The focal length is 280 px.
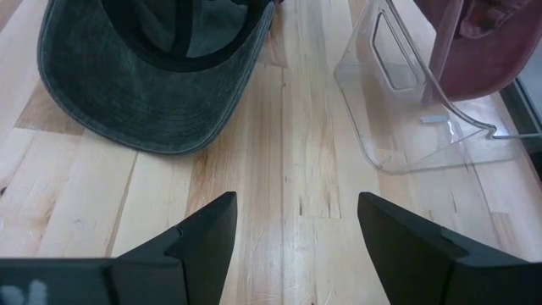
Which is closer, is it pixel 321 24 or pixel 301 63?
pixel 301 63

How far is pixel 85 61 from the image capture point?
205 millimetres

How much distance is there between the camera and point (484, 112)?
359 millimetres

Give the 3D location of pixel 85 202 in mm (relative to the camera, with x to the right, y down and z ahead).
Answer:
(-134, 35, 195)

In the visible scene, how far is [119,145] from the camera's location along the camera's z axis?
21.9 centimetres

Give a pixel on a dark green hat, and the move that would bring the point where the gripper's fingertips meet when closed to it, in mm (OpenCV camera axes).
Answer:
(152, 76), offset (-111, -84, 122)

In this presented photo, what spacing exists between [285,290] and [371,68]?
0.208m

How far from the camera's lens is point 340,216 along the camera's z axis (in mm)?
241

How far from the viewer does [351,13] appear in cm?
38.4

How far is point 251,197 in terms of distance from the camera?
0.748 feet

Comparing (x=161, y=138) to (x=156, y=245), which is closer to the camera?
(x=156, y=245)

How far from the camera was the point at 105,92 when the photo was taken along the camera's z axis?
0.213 m

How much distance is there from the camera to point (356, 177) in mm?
264

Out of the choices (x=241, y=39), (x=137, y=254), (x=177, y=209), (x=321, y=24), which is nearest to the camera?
(x=137, y=254)

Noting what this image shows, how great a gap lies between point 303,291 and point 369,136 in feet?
0.547

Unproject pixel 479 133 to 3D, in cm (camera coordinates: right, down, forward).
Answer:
(14.6, -1.4, 19.1)

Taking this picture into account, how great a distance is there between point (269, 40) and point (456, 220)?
27.6 cm

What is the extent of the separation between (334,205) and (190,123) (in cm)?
14.2
